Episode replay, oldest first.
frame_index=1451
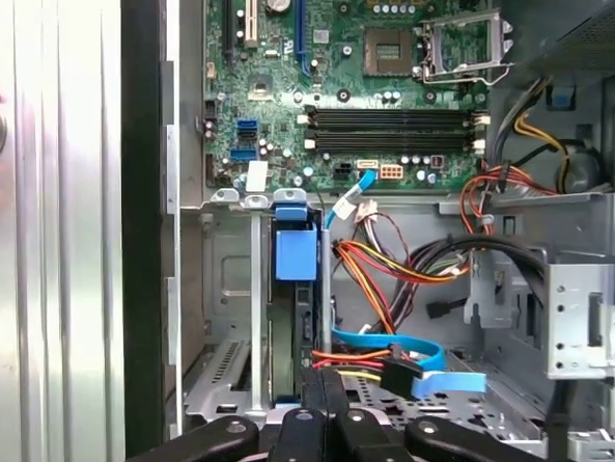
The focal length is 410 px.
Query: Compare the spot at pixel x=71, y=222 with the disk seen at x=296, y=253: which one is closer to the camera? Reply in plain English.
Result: Of the two, the spot at pixel x=71, y=222 and the disk seen at x=296, y=253, the one nearest the camera is the disk seen at x=296, y=253.
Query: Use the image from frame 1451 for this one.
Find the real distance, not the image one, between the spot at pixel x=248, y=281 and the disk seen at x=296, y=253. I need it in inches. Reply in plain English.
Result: The segment joining the spot at pixel x=248, y=281 and the disk seen at x=296, y=253 has a length of 6.5 inches.
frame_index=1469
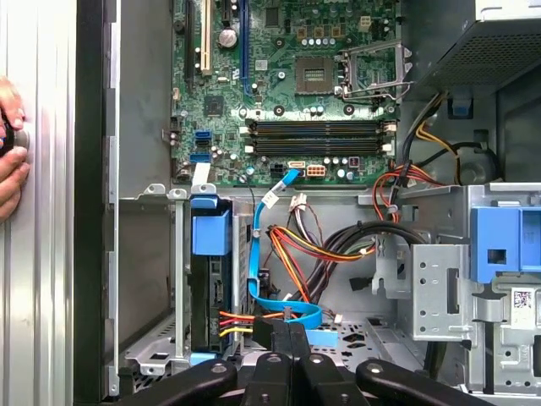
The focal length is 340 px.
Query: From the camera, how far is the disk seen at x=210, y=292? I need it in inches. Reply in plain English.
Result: Relative to the camera, the disk seen at x=210, y=292 sits at a depth of 9.0 inches.
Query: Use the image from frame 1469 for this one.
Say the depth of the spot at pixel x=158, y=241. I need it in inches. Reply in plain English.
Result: The scene depth at the spot at pixel x=158, y=241 is 13.7 inches.
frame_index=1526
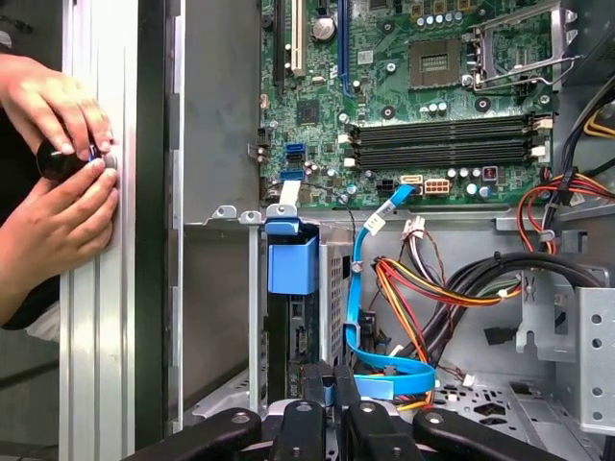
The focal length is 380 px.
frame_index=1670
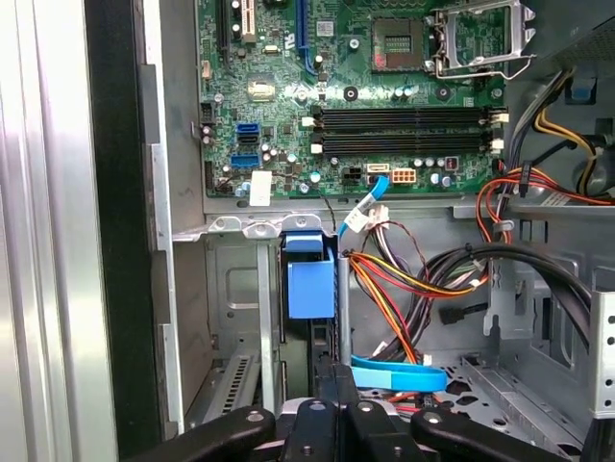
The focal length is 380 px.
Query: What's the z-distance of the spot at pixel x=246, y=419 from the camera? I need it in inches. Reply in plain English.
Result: The estimated depth of the spot at pixel x=246, y=419 from the camera is 4.0 inches.
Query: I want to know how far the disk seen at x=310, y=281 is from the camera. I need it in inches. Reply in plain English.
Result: The disk seen at x=310, y=281 appears at a camera distance of 6.8 inches.
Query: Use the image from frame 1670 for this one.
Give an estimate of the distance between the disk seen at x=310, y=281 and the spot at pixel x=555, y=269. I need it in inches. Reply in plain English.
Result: The disk seen at x=310, y=281 and the spot at pixel x=555, y=269 sit about 6.4 inches from each other.
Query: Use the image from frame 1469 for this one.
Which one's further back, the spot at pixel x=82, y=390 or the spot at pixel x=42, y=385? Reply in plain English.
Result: Of the spot at pixel x=82, y=390 and the spot at pixel x=42, y=385, the camera is farther from the spot at pixel x=42, y=385.
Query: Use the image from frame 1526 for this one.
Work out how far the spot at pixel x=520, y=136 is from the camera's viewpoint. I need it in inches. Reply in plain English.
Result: The depth of the spot at pixel x=520, y=136 is 11.5 inches.
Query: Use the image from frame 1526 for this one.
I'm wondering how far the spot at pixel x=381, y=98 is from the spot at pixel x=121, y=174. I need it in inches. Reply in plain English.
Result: distance from the spot at pixel x=121, y=174 to the spot at pixel x=381, y=98 is roughly 11.7 inches
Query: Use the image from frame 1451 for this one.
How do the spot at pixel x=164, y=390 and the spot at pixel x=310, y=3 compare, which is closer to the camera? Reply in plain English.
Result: In the comparison between the spot at pixel x=164, y=390 and the spot at pixel x=310, y=3, the closer to the camera is the spot at pixel x=164, y=390.
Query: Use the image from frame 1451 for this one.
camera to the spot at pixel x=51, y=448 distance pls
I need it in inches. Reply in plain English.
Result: The distance between the lens and the spot at pixel x=51, y=448 is 14.8 inches.
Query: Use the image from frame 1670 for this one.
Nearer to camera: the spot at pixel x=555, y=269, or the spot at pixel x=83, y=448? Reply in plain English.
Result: When the spot at pixel x=555, y=269 and the spot at pixel x=83, y=448 are compared by distance to the camera, the closer is the spot at pixel x=555, y=269.
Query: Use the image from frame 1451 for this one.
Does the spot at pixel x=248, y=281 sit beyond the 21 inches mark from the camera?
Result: Nope.
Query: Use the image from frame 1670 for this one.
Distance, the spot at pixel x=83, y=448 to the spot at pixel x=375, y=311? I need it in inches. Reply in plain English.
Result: Between the spot at pixel x=83, y=448 and the spot at pixel x=375, y=311, the distance is 11.6 inches.
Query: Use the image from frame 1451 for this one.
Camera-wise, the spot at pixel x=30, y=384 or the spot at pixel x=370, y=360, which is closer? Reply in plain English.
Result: Of the two, the spot at pixel x=30, y=384 and the spot at pixel x=370, y=360, the one nearest the camera is the spot at pixel x=370, y=360.
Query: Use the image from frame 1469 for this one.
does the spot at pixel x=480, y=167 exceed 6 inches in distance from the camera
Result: Yep.
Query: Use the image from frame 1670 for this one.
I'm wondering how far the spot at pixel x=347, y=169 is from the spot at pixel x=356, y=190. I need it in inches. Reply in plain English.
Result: Going straight from the spot at pixel x=356, y=190 to the spot at pixel x=347, y=169 covers 0.9 inches.
